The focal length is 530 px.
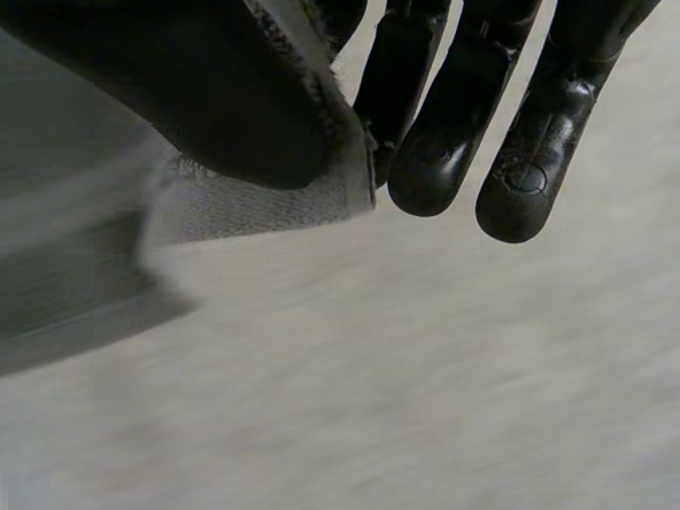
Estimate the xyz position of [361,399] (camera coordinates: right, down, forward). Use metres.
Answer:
(0.023, 0.151, 0.564)

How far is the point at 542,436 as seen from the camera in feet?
1.907

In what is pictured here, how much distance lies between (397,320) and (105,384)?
0.308 m

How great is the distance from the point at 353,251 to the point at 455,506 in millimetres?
290

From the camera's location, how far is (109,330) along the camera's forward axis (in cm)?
54.7

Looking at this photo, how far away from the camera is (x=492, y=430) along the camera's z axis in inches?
22.67

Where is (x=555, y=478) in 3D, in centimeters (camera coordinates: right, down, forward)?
(23.5, 24.3, 58.1)

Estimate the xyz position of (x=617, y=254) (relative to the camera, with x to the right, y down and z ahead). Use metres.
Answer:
(0.317, -0.001, 0.597)

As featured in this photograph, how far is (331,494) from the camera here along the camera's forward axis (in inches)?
21.91

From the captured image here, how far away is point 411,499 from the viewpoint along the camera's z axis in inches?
22.21

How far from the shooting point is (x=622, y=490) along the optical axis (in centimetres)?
58.8

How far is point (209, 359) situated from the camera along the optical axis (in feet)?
1.814

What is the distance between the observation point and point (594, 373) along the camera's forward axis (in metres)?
0.590

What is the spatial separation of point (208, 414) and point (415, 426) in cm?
21.5

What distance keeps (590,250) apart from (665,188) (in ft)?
0.397

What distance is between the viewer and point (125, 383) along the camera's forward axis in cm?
54.6

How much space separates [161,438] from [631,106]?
2.094ft

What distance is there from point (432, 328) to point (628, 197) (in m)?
0.276
